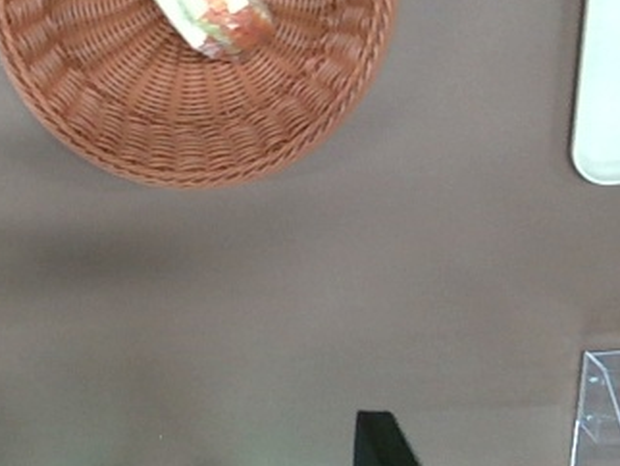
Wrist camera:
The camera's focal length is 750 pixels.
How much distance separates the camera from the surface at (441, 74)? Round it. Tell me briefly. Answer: 0.63 meters or so.
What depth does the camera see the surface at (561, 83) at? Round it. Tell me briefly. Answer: Depth: 0.65 meters.
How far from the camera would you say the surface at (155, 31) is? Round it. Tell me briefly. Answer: I'd say 0.56 meters.
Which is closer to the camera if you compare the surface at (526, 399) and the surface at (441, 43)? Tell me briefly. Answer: Closer: the surface at (441, 43)
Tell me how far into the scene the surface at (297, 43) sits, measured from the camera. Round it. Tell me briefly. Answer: Around 0.58 meters.
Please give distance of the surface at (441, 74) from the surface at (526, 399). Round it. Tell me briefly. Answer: roughly 0.33 meters
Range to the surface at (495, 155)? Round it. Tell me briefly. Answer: Roughly 0.66 meters.
